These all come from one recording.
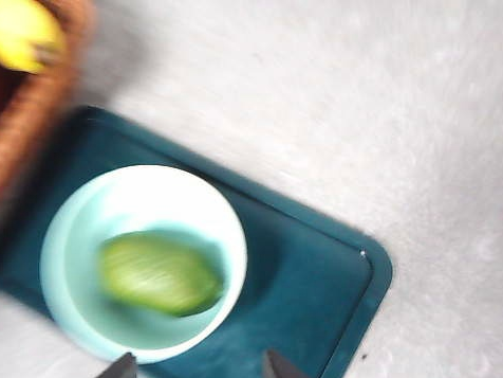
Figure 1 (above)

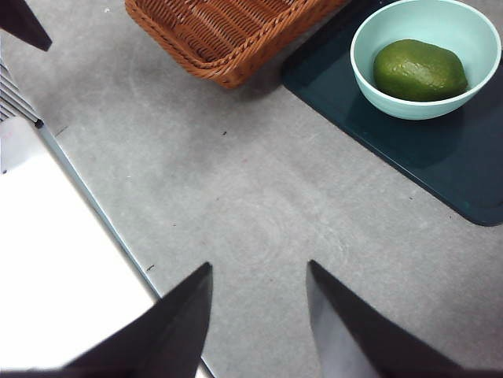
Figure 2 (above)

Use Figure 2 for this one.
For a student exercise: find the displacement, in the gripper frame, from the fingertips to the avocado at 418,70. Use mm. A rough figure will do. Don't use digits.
one hundred thirty-six millimetres to the right / fifty-six millimetres up / two hundred fourteen millimetres forward
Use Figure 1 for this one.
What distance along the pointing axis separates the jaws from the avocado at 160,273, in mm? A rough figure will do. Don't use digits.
one hundred fifty-nine millimetres
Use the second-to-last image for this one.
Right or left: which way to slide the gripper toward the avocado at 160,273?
left
